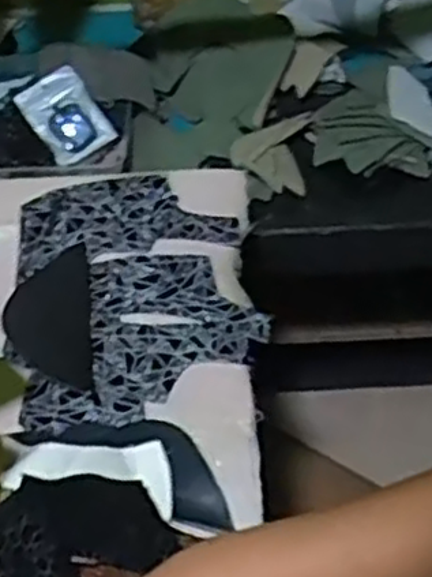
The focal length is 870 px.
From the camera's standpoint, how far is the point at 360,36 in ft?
3.472

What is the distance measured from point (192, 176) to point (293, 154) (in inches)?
8.55

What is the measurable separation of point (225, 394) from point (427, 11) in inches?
23.88

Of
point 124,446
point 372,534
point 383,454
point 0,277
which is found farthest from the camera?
point 383,454

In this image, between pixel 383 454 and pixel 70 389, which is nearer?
pixel 70 389

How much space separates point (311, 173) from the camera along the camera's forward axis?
0.947 metres

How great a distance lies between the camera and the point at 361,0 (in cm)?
108.3

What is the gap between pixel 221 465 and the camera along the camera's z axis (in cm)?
62.5

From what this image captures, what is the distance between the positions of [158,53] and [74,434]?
521 millimetres

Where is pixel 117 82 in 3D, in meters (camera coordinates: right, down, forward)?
(-0.113, -0.238, 0.986)

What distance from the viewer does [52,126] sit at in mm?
894

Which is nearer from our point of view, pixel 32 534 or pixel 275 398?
pixel 32 534

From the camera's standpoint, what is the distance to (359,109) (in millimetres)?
978

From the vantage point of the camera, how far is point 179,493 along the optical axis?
611 mm

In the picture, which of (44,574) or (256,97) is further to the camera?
(256,97)

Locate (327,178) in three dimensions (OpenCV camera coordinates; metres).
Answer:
(0.119, -0.119, 0.947)

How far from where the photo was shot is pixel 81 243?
718 mm

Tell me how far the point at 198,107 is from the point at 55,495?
0.596 m

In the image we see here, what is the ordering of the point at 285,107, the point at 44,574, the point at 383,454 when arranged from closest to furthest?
the point at 44,574
the point at 285,107
the point at 383,454

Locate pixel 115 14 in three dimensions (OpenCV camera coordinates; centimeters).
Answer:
(-13.2, -36.3, 112.0)

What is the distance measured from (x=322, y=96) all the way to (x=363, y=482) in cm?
63.5

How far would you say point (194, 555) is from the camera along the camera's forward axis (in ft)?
1.240

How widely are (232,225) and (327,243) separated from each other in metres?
0.202
